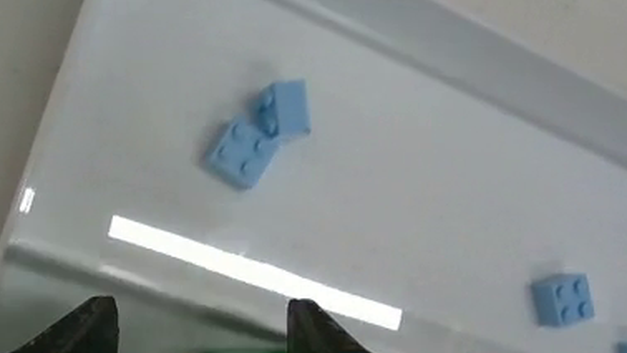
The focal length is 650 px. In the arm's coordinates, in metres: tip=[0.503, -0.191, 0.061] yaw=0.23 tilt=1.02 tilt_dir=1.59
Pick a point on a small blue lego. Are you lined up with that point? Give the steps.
Small blue lego: pixel (241, 156)
Spot straight below the gripper: (167, 309)
Error right in the image: about 0.020 m
Error up in the image: about 0.045 m
Image right, in the arm's axes = (cos(yaw), sin(yaw)) = (cos(0.23), sin(0.23)) = (0.974, 0.228)
Image up, in the arm's axes = (-sin(yaw), cos(yaw)) = (-0.228, 0.974)
Move = error right * image right + error up * image up = 0.020 * (0.974, 0.228) + 0.045 * (-0.228, 0.974) = (0.009, 0.048) m
Target = tip + move = (0.503, -0.191) + (0.009, 0.048) = (0.512, -0.143) m
Distance to move = sqrt(0.009^2 + 0.048^2) = 0.049 m
Lined up (within 0.02 m)? 0.049 >= 0.02, so no
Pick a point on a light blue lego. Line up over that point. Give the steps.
Light blue lego: pixel (561, 299)
Spot straight below the gripper: (167, 309)
Error right in the image: about 0.138 m
Error up in the image: about 0.003 m
Image right, in the arm's axes = (cos(yaw), sin(yaw)) = (cos(0.23), sin(0.23)) = (0.974, 0.228)
Image up, in the arm's axes = (-sin(yaw), cos(yaw)) = (-0.228, 0.974)
Move = error right * image right + error up * image up = 0.138 * (0.974, 0.228) + 0.003 * (-0.228, 0.974) = (0.134, 0.034) m
Target = tip + move = (0.503, -0.191) + (0.134, 0.034) = (0.637, -0.157) m
Distance to move = sqrt(0.134^2 + 0.034^2) = 0.138 m
Lined up before the move (within 0.02 m)? 0.138 >= 0.02, so no
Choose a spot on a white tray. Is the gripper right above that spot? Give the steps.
White tray: pixel (466, 169)
Spot straight below the gripper: (167, 309)
Error right in the image: about 0.106 m
Error up in the image: about 0.048 m
Image right, in the arm's axes = (cos(yaw), sin(yaw)) = (cos(0.23), sin(0.23)) = (0.974, 0.228)
Image up, in the arm's axes = (-sin(yaw), cos(yaw)) = (-0.228, 0.974)
Move = error right * image right + error up * image up = 0.106 * (0.974, 0.228) + 0.048 * (-0.228, 0.974) = (0.092, 0.071) m
Target = tip + move = (0.503, -0.191) + (0.092, 0.071) = (0.595, -0.120) m
Distance to move = sqrt(0.092^2 + 0.071^2) = 0.116 m
Lined up (within 0.02 m)? 0.116 >= 0.02, so no
